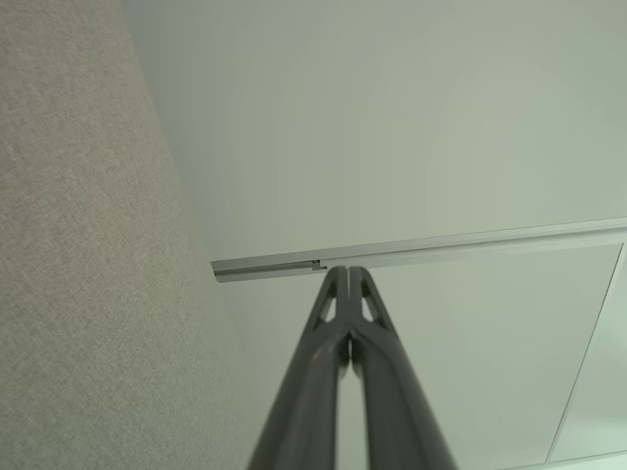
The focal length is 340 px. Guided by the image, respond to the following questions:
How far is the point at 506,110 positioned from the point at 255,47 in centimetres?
48.1

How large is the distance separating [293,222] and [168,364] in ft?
1.56

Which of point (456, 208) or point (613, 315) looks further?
point (613, 315)

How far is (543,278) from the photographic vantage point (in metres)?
0.84

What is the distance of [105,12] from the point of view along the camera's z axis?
1.032 feet

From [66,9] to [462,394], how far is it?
3.998 ft

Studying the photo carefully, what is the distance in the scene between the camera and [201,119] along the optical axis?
2.153ft

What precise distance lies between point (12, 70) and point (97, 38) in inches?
4.51

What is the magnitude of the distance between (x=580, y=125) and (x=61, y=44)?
0.83 m

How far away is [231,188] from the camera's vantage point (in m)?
0.72

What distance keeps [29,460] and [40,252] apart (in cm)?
10.5

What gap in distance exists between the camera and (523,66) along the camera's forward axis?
1.975 ft

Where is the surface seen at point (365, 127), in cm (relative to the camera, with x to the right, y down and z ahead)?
(10.2, -20.8, 66.3)

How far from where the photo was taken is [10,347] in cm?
17.5

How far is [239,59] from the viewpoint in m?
0.61

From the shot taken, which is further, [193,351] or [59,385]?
[193,351]

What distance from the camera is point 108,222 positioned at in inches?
10.46

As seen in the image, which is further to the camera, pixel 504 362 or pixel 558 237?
pixel 504 362

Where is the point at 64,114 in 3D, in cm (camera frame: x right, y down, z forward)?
(-15.9, -7.7, 23.8)

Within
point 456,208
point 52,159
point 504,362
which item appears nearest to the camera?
point 52,159

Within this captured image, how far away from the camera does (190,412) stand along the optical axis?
333 millimetres

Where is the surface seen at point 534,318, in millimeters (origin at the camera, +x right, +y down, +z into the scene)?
(634, 240, 902)

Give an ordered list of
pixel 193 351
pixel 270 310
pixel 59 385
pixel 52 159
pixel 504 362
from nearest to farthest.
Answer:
pixel 59 385
pixel 52 159
pixel 193 351
pixel 270 310
pixel 504 362
